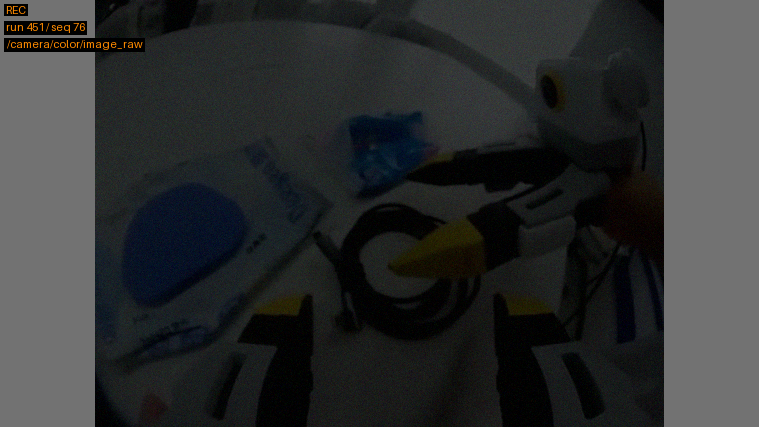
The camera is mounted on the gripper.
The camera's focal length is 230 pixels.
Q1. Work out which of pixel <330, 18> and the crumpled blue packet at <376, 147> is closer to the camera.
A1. The crumpled blue packet at <376, 147> sits closer.

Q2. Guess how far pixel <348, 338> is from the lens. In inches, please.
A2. It's roughly 4.9 inches from the lens.

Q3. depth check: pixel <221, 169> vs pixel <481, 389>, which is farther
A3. Pixel <221, 169> is deeper.

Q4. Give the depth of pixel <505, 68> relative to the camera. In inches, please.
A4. Maybe 64.0 inches.

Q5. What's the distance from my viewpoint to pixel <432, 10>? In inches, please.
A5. It's roughly 68.9 inches from the lens.

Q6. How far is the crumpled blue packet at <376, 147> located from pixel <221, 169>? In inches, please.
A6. Looks like 5.9 inches.

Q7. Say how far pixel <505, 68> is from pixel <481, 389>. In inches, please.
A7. Around 95.1 inches, point to point.

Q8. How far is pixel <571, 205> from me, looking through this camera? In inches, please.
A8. I'd say 3.1 inches.

